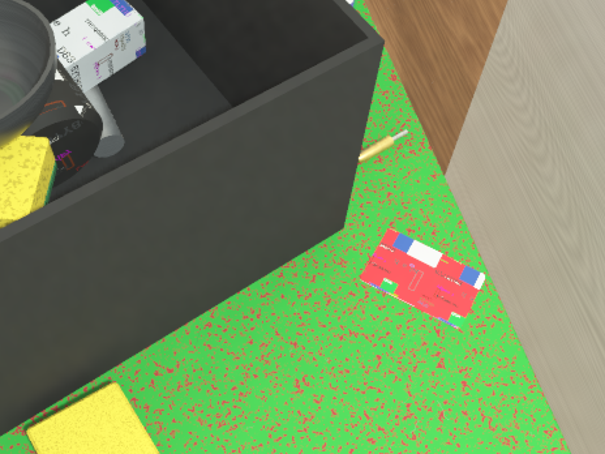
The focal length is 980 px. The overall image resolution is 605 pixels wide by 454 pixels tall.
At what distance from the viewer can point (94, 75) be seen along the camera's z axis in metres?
0.783

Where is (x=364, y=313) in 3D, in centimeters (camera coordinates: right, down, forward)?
(4.7, 6.6, 74.2)

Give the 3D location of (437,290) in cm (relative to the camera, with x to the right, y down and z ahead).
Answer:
(10.4, 4.9, 75.7)

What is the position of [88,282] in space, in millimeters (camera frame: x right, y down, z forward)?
(-127, 33, 589)

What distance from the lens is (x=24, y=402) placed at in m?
0.657

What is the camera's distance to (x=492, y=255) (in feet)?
4.515

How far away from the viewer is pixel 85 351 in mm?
657

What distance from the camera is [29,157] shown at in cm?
60.2

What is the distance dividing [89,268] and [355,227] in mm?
264

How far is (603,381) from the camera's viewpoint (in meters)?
1.145

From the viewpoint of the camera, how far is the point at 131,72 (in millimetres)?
840

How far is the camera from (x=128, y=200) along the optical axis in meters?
0.547

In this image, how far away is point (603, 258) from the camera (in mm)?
1082
